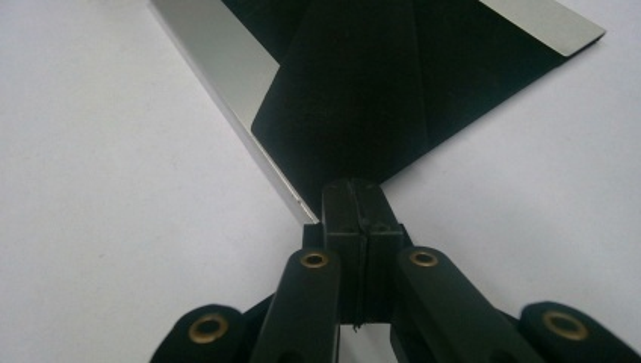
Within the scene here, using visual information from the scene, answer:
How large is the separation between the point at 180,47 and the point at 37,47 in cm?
7.2

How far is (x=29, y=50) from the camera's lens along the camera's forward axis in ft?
0.52

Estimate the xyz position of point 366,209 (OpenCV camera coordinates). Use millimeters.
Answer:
(12, 7, 83)

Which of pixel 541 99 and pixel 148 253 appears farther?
pixel 541 99

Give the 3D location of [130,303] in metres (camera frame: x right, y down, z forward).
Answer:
(-0.060, 0.039, 0.104)

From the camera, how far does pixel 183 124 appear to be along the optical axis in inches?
5.34

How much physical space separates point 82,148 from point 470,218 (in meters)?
0.15

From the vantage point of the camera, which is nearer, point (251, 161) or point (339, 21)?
point (251, 161)

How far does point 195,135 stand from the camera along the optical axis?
133 millimetres

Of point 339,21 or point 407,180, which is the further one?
point 339,21

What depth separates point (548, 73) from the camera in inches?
5.57

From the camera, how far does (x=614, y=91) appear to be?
0.14m

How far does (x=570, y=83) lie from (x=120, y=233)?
0.619ft

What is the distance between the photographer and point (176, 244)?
0.369ft

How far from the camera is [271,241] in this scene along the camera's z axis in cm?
11.2

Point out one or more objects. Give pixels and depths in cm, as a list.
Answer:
- sheet (363, 91): 13.8 cm
- plate (219, 62): 15.1 cm

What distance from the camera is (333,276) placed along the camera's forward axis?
65 millimetres

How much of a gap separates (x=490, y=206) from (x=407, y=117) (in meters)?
0.05
